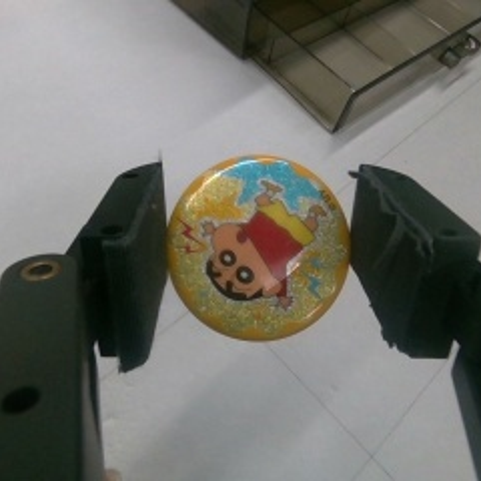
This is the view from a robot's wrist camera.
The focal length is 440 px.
(1) Please tell me the depth of the round badge as seen from the camera. Give it in inches.
Solution: 3.7
(2) I'm curious how wide the round badge is. Give it in inches.
Solution: 1.5
